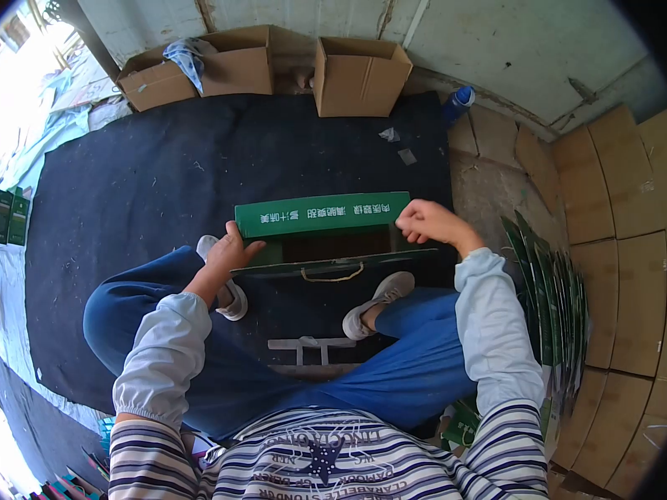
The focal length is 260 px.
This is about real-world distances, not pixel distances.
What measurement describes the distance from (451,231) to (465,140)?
68.3 centimetres

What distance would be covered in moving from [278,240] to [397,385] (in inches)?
13.69

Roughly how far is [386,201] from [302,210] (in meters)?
0.165

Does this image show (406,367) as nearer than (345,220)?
Yes

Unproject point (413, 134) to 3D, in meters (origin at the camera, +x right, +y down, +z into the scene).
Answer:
(0.277, -0.397, 0.786)

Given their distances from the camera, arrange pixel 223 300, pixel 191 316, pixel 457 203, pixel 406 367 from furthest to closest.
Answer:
1. pixel 457 203
2. pixel 223 300
3. pixel 406 367
4. pixel 191 316

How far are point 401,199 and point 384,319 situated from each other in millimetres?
279

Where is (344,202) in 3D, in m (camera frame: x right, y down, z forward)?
(0.022, -0.090, 0.483)

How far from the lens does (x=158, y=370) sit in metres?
0.210

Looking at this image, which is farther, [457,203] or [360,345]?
[457,203]

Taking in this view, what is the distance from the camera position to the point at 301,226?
0.475 metres

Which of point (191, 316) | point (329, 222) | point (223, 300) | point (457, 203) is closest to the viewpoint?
point (191, 316)

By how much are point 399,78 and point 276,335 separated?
846 millimetres

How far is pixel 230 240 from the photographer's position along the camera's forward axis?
16.72 inches

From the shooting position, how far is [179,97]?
2.269 feet

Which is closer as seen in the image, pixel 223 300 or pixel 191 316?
pixel 191 316

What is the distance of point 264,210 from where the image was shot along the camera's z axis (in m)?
0.470

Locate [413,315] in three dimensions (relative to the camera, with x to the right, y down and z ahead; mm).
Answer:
(159, 128, 479)

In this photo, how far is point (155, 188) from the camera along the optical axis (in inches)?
26.87

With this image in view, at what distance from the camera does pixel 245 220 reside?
18.21 inches

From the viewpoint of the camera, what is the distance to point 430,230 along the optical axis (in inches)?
14.76

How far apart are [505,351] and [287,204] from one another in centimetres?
43.6

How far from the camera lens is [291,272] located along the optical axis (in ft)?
1.599
